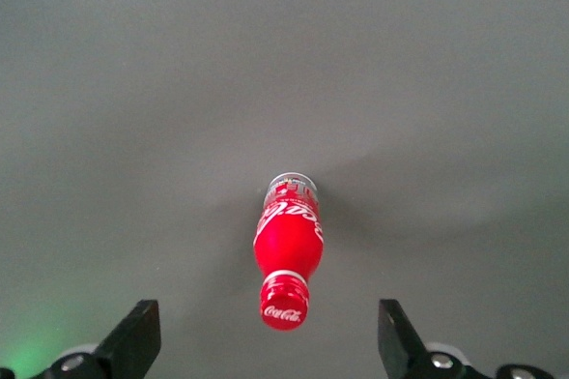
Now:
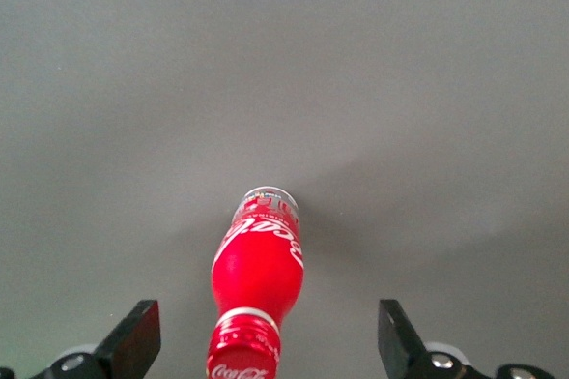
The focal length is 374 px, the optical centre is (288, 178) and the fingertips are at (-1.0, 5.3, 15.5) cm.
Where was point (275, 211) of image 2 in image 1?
[302, 196]
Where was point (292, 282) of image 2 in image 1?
[315, 253]
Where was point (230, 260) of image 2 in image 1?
[270, 236]
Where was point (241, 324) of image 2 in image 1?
[283, 281]
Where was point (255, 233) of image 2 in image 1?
[288, 215]
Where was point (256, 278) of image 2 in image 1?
[290, 250]
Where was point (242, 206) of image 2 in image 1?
[274, 189]
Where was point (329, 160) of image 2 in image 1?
[346, 153]
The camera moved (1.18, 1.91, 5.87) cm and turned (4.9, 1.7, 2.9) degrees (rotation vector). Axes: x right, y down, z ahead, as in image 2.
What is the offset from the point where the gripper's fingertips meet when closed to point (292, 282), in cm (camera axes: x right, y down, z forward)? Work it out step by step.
In image 1: (315, 253)
Lens distortion: small
Corrected for the turn = (315, 253) rotated by (-4.9, -1.7, -2.9) degrees = (309, 286)
Parallax in x = 309 − 292 = 17 px
Pixels from centre = 309 − 288 = 21 px
Depth = (focal length × move right − pixels from centre × move ahead) ÷ parallax = (374 × 1.18 − 21 × 5.87) ÷ 17 = (441.32 − 123.27) ÷ 17 = 318.05 ÷ 17 = 18.7 cm
Right of the camera = (x − centre x) × depth ÷ focal length = (292 − 288) × 18.7 ÷ 374 = 0.2 cm
Down from the camera = (y − centre y) × depth ÷ focal length = (282 − 178) × 18.7 ÷ 374 = 5.2 cm
From the fingertips = (right, down, depth) − fingertips = (0.2, 5.2, 18.7) − (-1.0, 5.3, 15.5) = (1.2, -0.1, 3.2) cm
Between the fingers? no
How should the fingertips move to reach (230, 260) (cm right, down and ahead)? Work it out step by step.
In image 1: (270, 236)
Lens distortion: small
Corrected for the turn = (270, 236) rotated by (-4.9, -1.7, -2.9) degrees = (262, 271)
Parallax in x = 262 − 230 = 32 px
Pixels from centre = 262 − 288 = -26 px
Depth = (focal length × move right − pixels from centre × move ahead) ÷ parallax = (374 × 1.18 − (-26) × 5.87) ÷ 32 = (441.32 − (-152.62)) ÷ 32 = 593.94 ÷ 32 = 18.6 cm
Right of the camera = (x − centre x) × depth ÷ focal length = (230 − 288) × 18.6 ÷ 374 = -2.9 cm
Down from the camera = (y − centre y) × depth ÷ focal length = (260 − 178) × 18.6 ÷ 374 = 4.1 cm
From the fingertips = (right, down, depth) − fingertips = (-2.9, 4.1, 18.6) − (-1.0, 5.3, 15.5) = (-1.9, -1.2, 3.1) cm
Between the fingers? no
